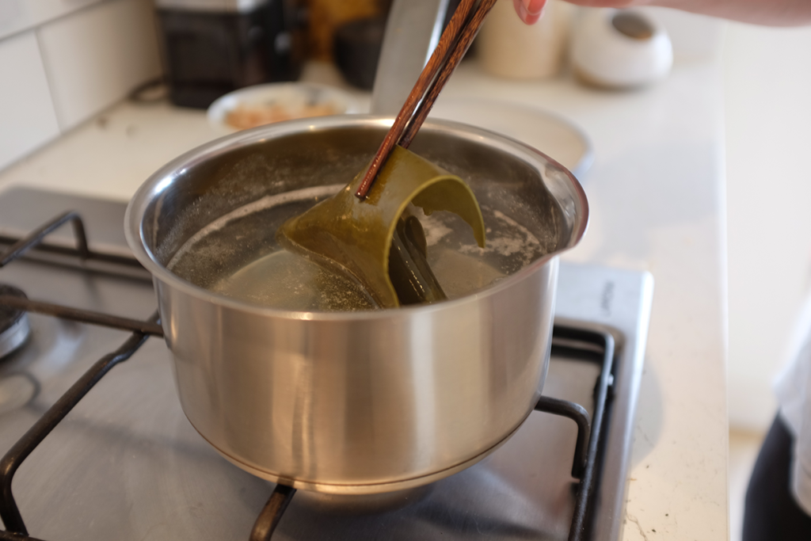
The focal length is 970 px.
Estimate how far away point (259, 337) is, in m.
0.356
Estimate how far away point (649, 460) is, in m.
0.439
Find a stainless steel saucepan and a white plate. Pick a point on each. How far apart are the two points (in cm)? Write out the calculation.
Stainless steel saucepan: at (349, 360), depth ≈ 35.6 cm
White plate: at (523, 129), depth ≈ 68.7 cm
Difference across the image ≈ 16.8 cm
Depth difference = 68.7 - 35.6 = 33.1 cm
Straight-line distance = sqrt(difference across the image^2 + depth difference^2) = sqrt(16.8^2 + 33.1^2) = 37.1 cm
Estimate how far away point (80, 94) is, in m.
0.696
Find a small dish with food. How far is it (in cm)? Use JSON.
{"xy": [276, 105], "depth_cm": 70.1}
